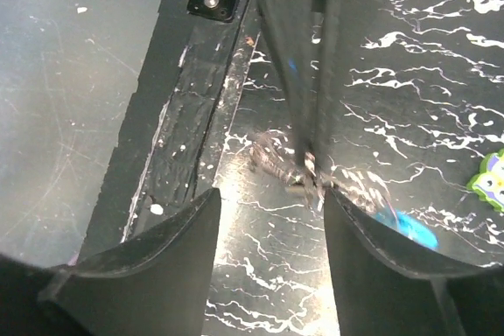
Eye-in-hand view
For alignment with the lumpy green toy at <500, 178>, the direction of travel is right.
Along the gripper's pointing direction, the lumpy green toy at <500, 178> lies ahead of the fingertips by 0.16 metres.
